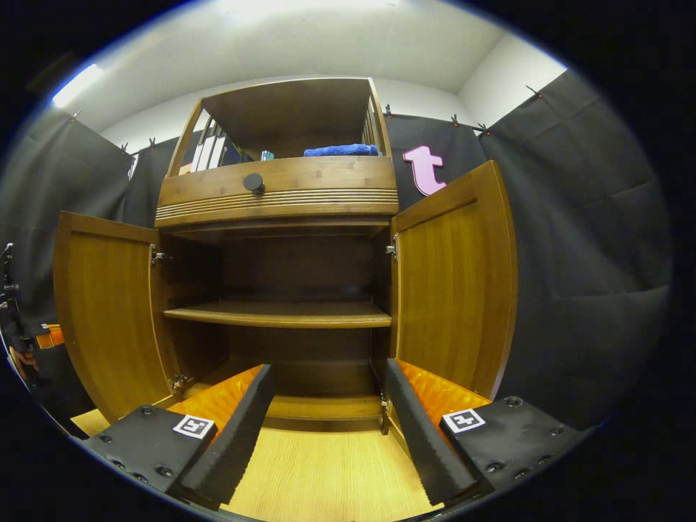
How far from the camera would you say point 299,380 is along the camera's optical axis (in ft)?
1.85

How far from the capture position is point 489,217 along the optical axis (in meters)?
0.16

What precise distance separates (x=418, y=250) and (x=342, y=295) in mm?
451

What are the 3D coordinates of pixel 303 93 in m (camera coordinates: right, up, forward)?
(-0.114, 0.569, 0.513)

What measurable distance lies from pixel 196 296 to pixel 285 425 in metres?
0.44

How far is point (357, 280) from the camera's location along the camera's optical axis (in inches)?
28.92

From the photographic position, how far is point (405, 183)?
826mm

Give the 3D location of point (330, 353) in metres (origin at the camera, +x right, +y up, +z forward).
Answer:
(-0.050, -0.342, 0.701)

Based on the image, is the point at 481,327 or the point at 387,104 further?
the point at 387,104

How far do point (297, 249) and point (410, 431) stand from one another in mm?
673

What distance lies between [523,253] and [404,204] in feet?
1.85

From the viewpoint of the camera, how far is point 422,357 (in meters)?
0.28

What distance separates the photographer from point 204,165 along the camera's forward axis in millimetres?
433

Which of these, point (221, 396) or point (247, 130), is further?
point (247, 130)

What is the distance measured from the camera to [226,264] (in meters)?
0.66

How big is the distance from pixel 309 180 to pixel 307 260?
37.6 centimetres

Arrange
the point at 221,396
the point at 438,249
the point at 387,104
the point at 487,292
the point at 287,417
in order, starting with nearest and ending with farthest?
1. the point at 221,396
2. the point at 487,292
3. the point at 438,249
4. the point at 287,417
5. the point at 387,104

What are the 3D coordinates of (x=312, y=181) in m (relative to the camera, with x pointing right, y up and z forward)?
(-0.058, 0.156, 0.377)

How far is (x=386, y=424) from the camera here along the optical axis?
385 millimetres

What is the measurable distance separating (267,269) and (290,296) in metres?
0.12

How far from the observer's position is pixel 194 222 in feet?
1.16

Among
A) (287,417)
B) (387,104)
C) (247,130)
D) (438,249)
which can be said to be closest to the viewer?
(438,249)
